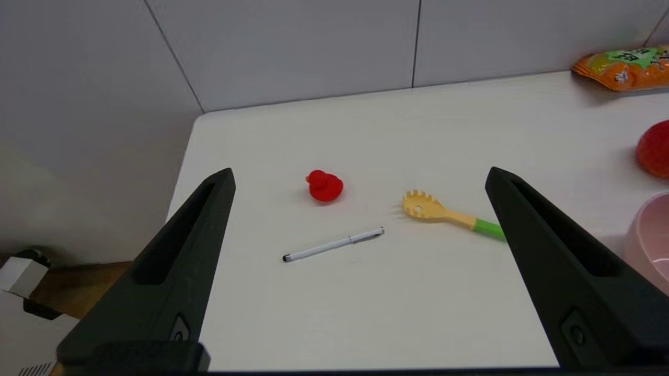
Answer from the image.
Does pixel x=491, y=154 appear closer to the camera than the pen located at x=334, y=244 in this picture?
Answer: No.
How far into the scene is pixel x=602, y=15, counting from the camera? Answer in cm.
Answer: 54.6
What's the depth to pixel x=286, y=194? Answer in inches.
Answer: 20.2
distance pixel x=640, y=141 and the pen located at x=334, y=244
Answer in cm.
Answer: 45.4
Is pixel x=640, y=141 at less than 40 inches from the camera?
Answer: Yes.
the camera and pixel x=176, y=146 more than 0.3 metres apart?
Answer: Yes.
